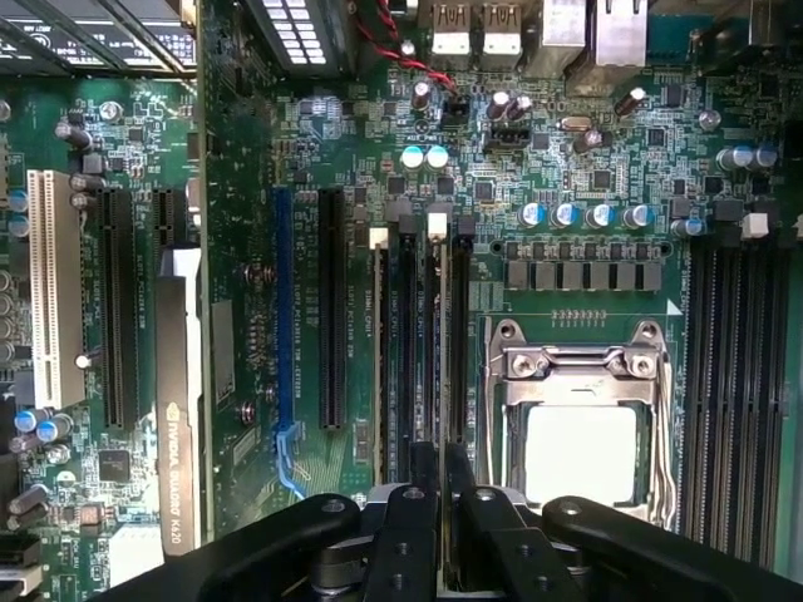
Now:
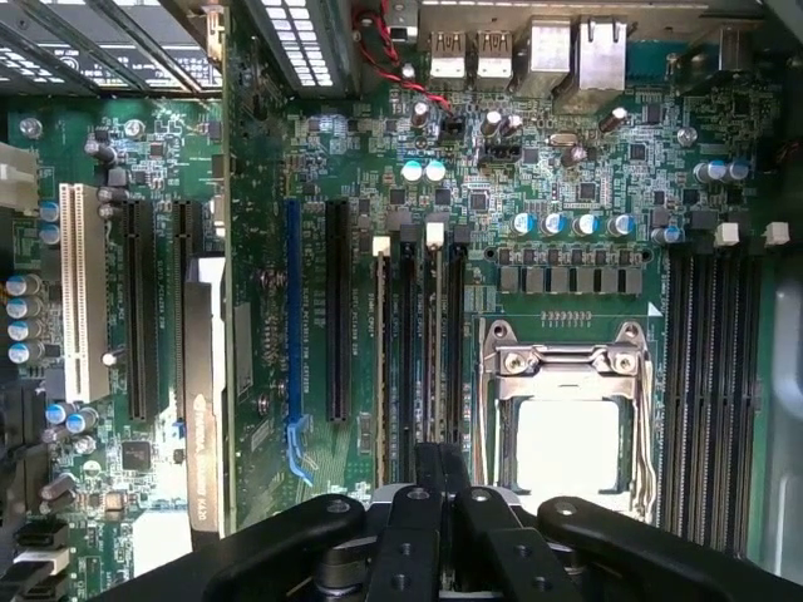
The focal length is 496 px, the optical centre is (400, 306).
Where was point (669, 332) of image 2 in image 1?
[690, 332]
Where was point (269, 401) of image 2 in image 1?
[254, 408]
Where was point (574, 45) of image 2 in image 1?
[590, 18]
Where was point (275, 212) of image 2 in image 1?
[262, 201]
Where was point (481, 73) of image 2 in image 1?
[487, 49]
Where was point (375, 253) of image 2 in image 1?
[372, 246]
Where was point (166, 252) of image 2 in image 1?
[146, 246]
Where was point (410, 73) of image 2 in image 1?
[410, 50]
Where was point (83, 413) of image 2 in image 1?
[56, 420]
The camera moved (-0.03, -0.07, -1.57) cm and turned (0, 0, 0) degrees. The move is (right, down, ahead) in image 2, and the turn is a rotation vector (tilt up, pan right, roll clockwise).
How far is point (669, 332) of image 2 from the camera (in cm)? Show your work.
In image 1: (690, 332)
Lens distortion: small
Without the rotation = (690, 332) rotated by (0, 0, 0) degrees = (690, 332)
Parallax in x = 690 - 669 = 21 px
Pixels from centre = 690 - 400 = 290 px
Depth = (focal length * move right - pixels from centre * move ahead) / parallax = (496 * (-0.03) - 290 * (-1.57)) / 21 = (-14.88 - (-455.3)) / 21 = 440.42 / 21 = 21.0 cm
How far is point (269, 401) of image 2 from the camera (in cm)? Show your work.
In image 1: (254, 408)
Lens distortion: small
Without the rotation = (254, 408) rotated by (0, 0, 0) degrees = (254, 408)
Parallax in x = 254 - 269 = -15 px
Pixels from centre = 254 - 400 = -146 px
Depth = (focal length * move right - pixels from centre * move ahead) / parallax = (496 * (-0.03) - (-146) * (-1.57)) / (-15) = (-14.88 - 229.22) / (-15) = -244.1 / (-15) = 16.3 cm
